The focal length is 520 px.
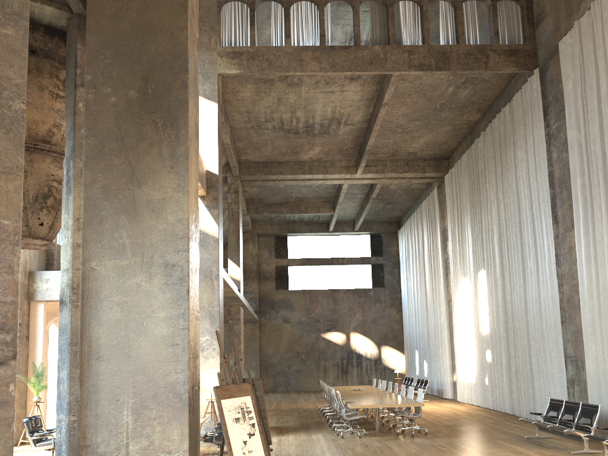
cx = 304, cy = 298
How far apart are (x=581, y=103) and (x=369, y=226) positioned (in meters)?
18.7

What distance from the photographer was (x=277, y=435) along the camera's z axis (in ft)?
40.4

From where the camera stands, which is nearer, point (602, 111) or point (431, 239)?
point (602, 111)

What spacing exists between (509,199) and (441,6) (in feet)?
17.6

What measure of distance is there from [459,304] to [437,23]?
1013 cm

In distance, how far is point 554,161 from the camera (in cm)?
1237

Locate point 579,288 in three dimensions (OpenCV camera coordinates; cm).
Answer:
(603, -21, 1144)

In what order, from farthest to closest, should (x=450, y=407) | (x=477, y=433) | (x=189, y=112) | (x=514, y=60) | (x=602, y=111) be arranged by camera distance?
(x=450, y=407) → (x=514, y=60) → (x=477, y=433) → (x=602, y=111) → (x=189, y=112)

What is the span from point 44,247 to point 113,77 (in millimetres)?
3824

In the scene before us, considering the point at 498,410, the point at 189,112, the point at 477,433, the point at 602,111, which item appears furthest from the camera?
the point at 498,410

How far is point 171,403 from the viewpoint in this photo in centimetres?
515

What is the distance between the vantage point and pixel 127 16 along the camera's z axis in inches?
221

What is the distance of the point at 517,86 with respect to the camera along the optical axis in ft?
46.7

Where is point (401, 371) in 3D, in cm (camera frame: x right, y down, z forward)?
(539, 402, 2880)

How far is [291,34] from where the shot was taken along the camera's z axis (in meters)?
13.3

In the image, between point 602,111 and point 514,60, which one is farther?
point 514,60

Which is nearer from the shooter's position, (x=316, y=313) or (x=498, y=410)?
(x=498, y=410)

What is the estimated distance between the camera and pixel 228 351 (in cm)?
2832

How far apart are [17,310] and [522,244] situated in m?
12.5

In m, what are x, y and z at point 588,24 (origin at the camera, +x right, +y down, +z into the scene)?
(5.76, -5.55, 10.57)

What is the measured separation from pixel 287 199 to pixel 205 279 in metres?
13.5

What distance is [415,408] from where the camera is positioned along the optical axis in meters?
12.1

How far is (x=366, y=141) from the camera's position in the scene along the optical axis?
17541 millimetres
